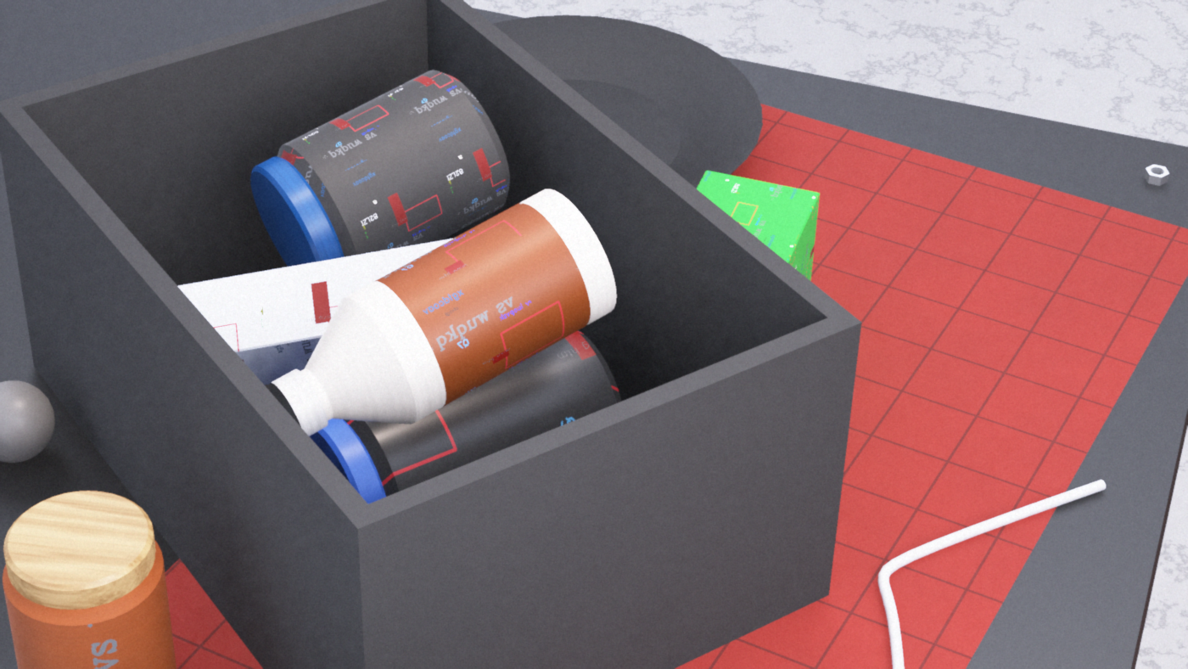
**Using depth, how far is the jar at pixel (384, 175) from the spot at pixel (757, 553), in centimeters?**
approximately 27.1 cm

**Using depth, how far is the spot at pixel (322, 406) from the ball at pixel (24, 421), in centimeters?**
approximately 21.9 cm

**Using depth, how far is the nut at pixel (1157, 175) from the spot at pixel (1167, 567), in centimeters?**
approximately 102.4 cm

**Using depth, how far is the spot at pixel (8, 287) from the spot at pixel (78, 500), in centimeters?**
approximately 33.6 cm

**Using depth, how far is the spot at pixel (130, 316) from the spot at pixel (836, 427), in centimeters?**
approximately 33.7 cm

